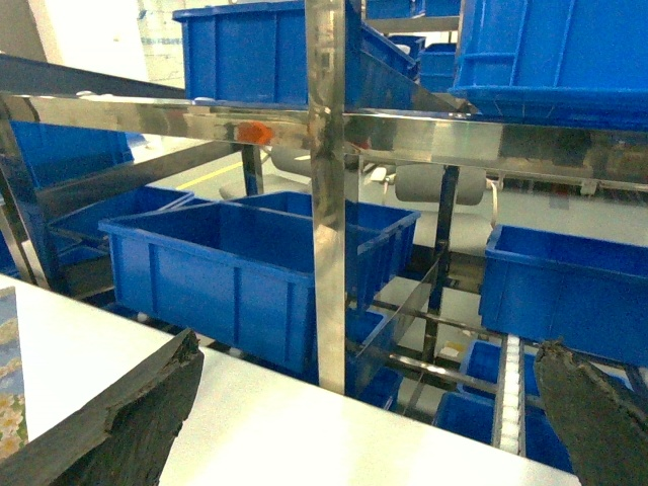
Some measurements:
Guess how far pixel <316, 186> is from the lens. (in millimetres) 398 mm
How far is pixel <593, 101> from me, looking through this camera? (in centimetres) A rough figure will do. 27 cm
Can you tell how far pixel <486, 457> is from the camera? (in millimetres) 440 mm
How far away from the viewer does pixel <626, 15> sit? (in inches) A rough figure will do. 10 in
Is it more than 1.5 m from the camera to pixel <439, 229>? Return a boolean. false
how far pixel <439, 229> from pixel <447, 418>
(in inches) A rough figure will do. 19 in
